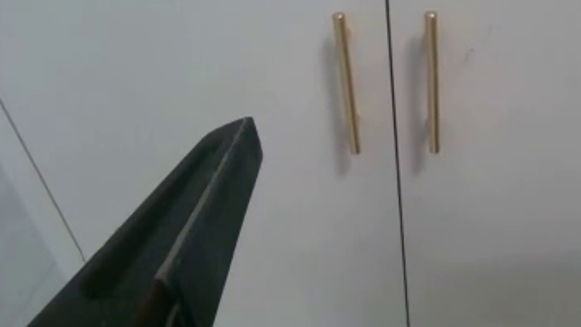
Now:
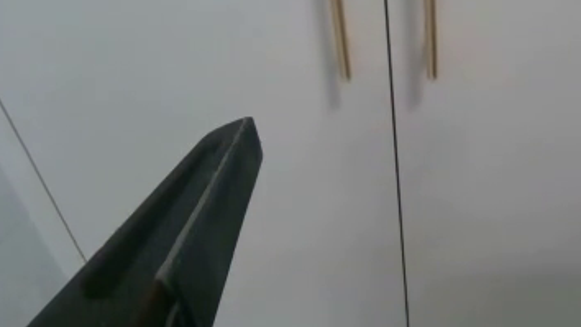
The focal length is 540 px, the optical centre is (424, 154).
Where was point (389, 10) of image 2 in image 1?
[395, 90]
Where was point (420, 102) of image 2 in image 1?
[423, 168]
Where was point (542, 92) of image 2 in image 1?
[536, 159]
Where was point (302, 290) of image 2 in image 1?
out of view
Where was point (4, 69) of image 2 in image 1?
[37, 140]
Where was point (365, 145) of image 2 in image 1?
[371, 204]
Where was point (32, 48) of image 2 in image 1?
[63, 122]
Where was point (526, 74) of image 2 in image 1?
[521, 144]
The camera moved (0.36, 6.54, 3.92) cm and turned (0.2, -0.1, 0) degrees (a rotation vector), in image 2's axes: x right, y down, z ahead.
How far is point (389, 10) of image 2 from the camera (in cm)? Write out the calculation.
In image 1: (395, 90)
Lens distortion: small
With the camera's turn undone = (395, 90) rotated by (-0.2, 0.1, 0) degrees = (396, 92)
Parallax in y = 92 - 10 = 82 px
Pixels from centre = 92 - 154 = -62 px
Depth = (focal length · move down - pixels from centre · move ahead) / parallax = (540 · 6.54 - (-62) · 3.92) / 82 = (3531.6 - (-243.04)) / 82 = 3774.64 / 82 = 46.0 cm
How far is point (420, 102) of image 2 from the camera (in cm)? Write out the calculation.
In image 1: (423, 168)
Lens distortion: small
With the camera's turn undone = (423, 168) rotated by (-0.2, 0.1, 0) degrees = (424, 170)
Parallax in y = 170 - 102 = 68 px
Pixels from centre = 170 - 154 = 16 px
Depth = (focal length · move down - pixels from centre · move ahead) / parallax = (540 · 6.54 - 16 · 3.92) / 68 = (3531.6 - 62.72) / 68 = 3468.88 / 68 = 51.0 cm
